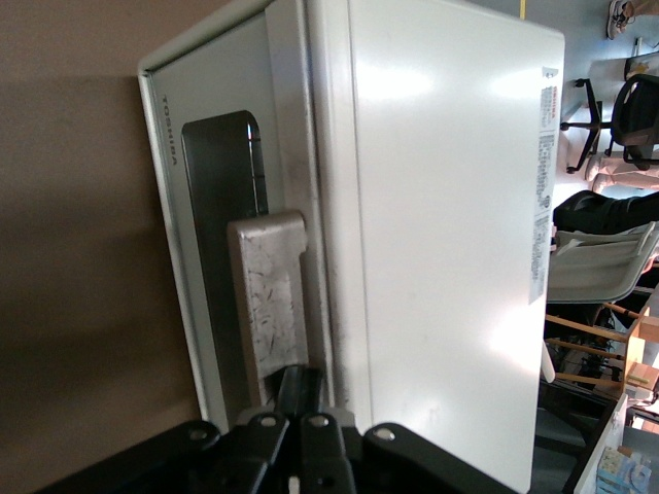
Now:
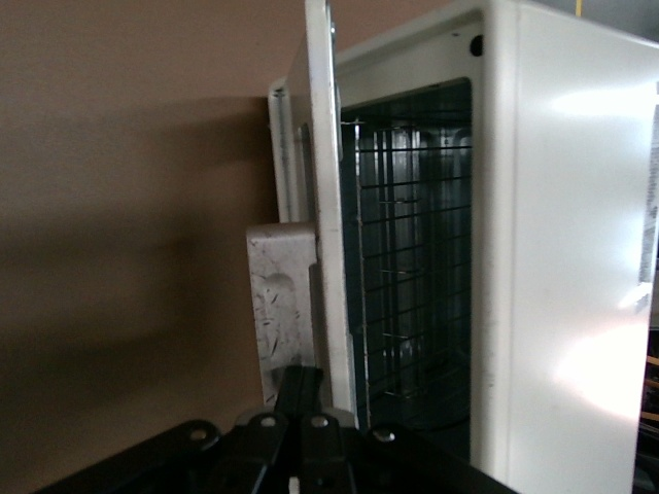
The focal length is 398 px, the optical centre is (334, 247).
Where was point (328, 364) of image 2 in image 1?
moved
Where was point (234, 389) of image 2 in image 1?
[129, 393]
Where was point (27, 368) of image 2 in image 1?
out of view
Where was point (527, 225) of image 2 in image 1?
[379, 226]
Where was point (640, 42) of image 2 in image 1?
[520, 24]
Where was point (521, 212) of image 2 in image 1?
[369, 213]
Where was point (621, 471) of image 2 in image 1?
[517, 453]
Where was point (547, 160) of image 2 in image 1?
[402, 153]
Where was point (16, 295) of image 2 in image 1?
out of view
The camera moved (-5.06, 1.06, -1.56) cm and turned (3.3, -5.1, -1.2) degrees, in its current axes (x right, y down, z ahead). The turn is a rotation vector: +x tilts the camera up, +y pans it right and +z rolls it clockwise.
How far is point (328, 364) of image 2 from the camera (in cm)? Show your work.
Match in image 1: it moved, so can't triangulate
Depth ≈ 14.0 cm
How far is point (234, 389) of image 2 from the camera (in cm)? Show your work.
Match in image 1: (129, 393)
Lens distortion: small
Without the rotation = (129, 393) rotated by (-3.3, 5.1, 1.2) degrees = (165, 409)
Shift in x = 165 - 234 = -69 px
Pixels from centre = 165 - 334 = -169 px
Depth = (focal length × move right - pixels from centre × move ahead) / shift = (398 × (-5.06) - (-169) × (-1.56)) / (-69) = (-2013.88 - 263.64) / (-69) = -2277.52 / (-69) = 33.0 cm
